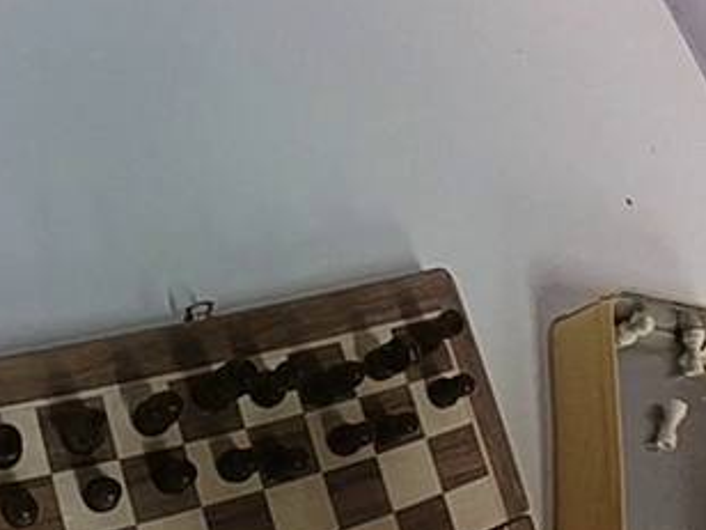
Operator: From the camera's point of view, is the spot at <452, 138> or the spot at <120, 223> farther away? Answer in JSON.
Robot: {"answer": "spot at <452, 138>"}
Operator: From the camera's point of view, is the spot at <592, 292> or the spot at <365, 501> farther away? Answer in JSON.
Robot: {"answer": "spot at <592, 292>"}
Operator: From the camera's point of view, is the spot at <626, 63> or the spot at <548, 262> farther away? Answer in JSON.
Robot: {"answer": "spot at <626, 63>"}
Operator: What's the spatial distance between the spot at <452, 138> and the spot at <665, 232>? Use millimetres. Roughly is fine. Answer in JSON.
Robot: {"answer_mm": 202}
Operator: What is the depth value of the spot at <665, 232>? Use millimetres. Roughly is fine. Answer in JSON.
Robot: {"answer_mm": 583}
Operator: How far apart, point to point, are the spot at <548, 262> and the spot at <626, 63>? Use millimetres. Roughly is fine. Answer in JSON.
Robot: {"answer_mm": 240}
Operator: Please give distance of the spot at <120, 223> from the spot at <365, 501>. Use millimetres. Roughly is fine. Answer in JSON.
Robot: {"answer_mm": 186}
